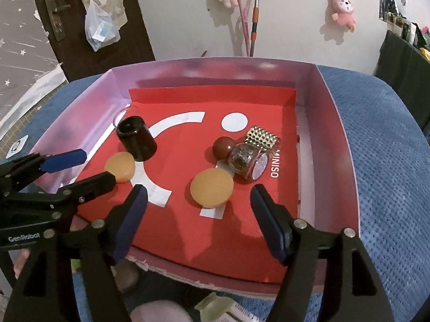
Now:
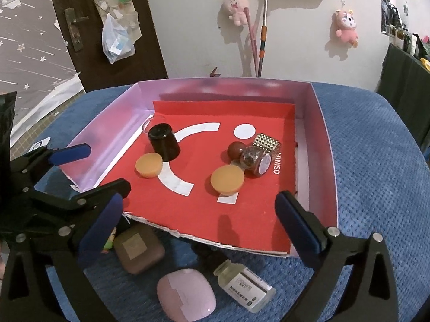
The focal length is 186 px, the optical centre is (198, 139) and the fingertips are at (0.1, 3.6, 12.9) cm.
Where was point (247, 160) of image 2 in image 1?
[237, 163]
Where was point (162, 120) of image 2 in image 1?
[135, 112]
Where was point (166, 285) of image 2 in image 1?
[139, 319]
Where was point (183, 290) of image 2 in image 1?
out of view
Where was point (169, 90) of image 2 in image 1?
[147, 75]
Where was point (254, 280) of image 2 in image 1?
[244, 319]
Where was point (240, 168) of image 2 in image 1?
[228, 172]
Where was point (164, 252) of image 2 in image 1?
[138, 279]
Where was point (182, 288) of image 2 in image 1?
out of view
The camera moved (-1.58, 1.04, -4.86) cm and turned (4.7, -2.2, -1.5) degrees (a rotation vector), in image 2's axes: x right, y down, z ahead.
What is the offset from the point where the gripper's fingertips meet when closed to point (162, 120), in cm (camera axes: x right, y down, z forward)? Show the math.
In image 1: (135, 112)
Lens distortion: too large to triangulate
Depth by eye ≈ 34.0 cm
Right of the camera = (x - centre x) * depth / focal length = (162 - 198) * 34.0 / 186 = -6.6 cm
Down from the camera = (y - centre y) * depth / focal length = (120 - 139) * 34.0 / 186 = -3.5 cm
Offset = (right, down, depth) - fingertips = (-6.6, -3.5, 34.0) - (0.1, 3.6, 12.9) = (-6.7, -7.1, 21.1) cm
Is that point where the fingertips would close? no
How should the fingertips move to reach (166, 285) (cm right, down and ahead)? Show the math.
In image 1: (139, 319)
Lens distortion: too large to triangulate
Depth by eye ≈ 11.8 cm
Right of the camera ≈ -2.7 cm
Down from the camera ≈ 12.3 cm
Offset = (right, down, depth) - fingertips = (-2.7, 12.3, 11.8) - (0.1, 3.6, 12.9) = (-2.8, 8.7, -1.1) cm
Is that point where the fingertips would close? no
